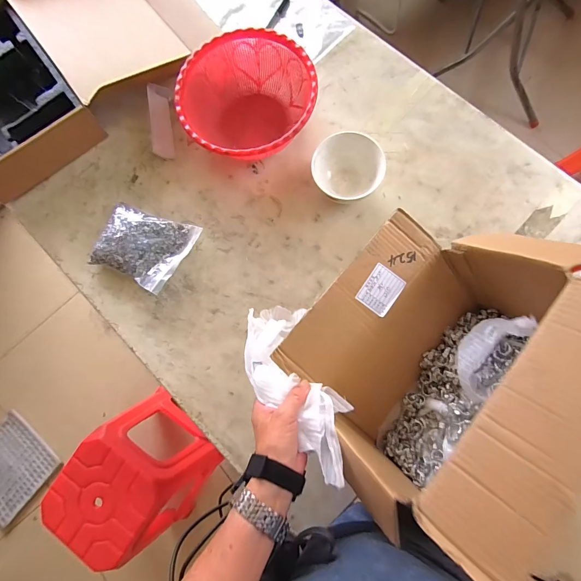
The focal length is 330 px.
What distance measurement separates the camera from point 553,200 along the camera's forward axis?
23.46 inches

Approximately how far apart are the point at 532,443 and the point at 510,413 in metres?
0.025

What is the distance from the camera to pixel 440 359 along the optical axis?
1.625 ft

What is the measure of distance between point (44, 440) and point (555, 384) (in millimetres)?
1629

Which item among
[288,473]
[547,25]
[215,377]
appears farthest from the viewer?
[547,25]

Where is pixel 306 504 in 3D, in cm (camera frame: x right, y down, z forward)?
(2.6, 36.1, 55.8)

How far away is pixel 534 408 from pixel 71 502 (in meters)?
1.058

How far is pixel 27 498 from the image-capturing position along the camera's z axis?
127.2cm

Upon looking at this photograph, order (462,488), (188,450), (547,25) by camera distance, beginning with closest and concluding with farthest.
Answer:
(462,488), (188,450), (547,25)

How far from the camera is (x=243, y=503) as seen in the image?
0.347m

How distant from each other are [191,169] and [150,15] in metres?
0.385

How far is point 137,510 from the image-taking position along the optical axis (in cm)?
82.4

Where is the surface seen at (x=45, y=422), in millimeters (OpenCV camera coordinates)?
(-956, 517, 1291)

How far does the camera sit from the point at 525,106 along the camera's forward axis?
4.163 ft

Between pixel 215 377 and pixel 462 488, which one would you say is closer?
pixel 462 488

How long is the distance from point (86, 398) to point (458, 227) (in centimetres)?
141.6

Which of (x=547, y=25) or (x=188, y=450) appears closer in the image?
(x=188, y=450)

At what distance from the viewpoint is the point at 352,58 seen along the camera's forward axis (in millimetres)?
678

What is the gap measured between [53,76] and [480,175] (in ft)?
2.803

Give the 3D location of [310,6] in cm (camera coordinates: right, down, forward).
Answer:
(4.2, -59.9, 69.8)

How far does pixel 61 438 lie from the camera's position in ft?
4.199

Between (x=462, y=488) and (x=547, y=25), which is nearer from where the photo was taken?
(x=462, y=488)

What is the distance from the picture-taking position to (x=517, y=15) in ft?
3.432
